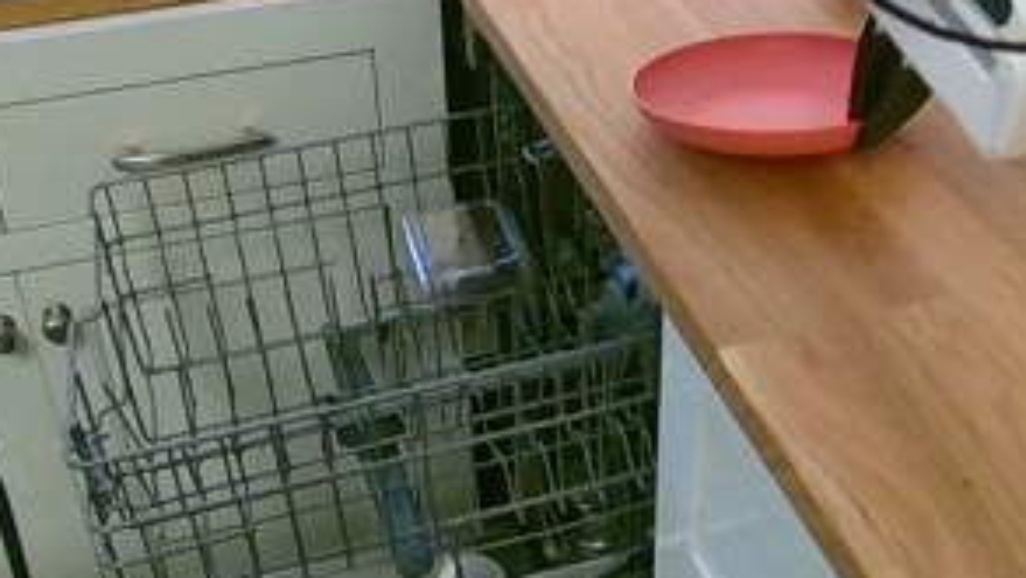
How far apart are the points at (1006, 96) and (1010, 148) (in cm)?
3.4
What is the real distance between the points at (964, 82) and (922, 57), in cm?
3.5
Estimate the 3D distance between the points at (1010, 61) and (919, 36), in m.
0.080
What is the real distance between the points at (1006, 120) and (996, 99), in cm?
1.4
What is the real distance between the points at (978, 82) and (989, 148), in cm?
3.5
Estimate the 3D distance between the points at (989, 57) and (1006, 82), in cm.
2.6
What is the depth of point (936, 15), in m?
0.710
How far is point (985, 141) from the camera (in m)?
0.698
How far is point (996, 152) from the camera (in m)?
0.693
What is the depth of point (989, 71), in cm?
68.6
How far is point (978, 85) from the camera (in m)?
0.693
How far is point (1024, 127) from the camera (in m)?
0.679
